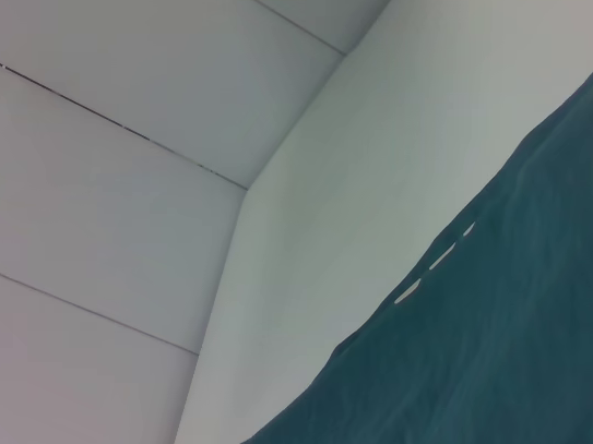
1. Give me the depth of the surface at [262, 179].
50 in
2. Distance of the surface at [285, 100] from the lens?
45 in
3. What depth does the camera see the surface at [1, 331] at?
38 in
4. Distance of the surface at [228, 255] from the lens?
48 in
5. depth from camera for the surface at [107, 43]
43 in
